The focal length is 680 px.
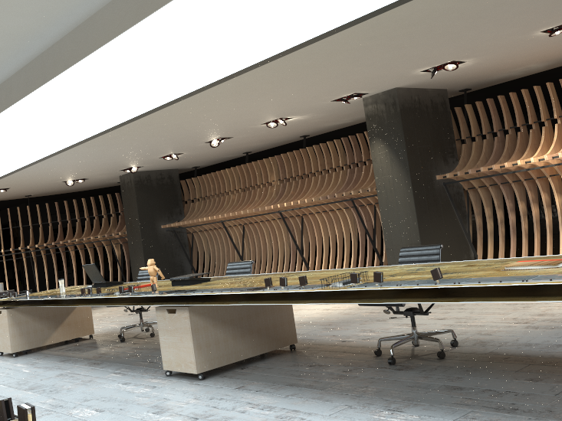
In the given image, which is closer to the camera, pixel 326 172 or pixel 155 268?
pixel 155 268

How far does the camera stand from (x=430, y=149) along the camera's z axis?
9.17 metres

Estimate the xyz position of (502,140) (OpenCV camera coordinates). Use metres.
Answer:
(3.10, -0.98, 9.30)

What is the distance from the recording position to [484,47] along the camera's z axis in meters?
7.17

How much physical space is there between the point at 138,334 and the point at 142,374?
118 inches

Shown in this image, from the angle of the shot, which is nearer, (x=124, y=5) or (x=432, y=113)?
(x=124, y=5)

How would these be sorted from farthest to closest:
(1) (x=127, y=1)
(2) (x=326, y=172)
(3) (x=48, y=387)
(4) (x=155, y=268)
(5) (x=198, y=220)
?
(5) (x=198, y=220) → (2) (x=326, y=172) → (4) (x=155, y=268) → (3) (x=48, y=387) → (1) (x=127, y=1)

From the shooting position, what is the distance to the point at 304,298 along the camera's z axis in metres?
4.87

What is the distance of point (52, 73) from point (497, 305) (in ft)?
16.3

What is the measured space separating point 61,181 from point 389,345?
1047cm

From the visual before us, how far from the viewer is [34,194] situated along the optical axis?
54.5 ft

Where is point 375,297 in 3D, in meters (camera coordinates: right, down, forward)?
(0.60, 0.55, 4.30)

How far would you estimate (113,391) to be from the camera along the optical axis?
603 cm

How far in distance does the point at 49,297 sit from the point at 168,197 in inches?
275

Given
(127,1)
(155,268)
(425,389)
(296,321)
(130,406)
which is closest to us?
(127,1)

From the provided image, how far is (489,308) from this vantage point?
23.4 feet

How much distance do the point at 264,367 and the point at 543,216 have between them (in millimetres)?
12096

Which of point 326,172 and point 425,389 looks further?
point 326,172

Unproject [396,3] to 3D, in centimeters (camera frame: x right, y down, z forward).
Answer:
(76, -136, 437)

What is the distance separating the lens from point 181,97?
21.2ft

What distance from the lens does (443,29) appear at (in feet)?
20.2

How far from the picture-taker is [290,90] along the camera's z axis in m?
8.11

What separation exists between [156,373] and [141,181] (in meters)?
8.75
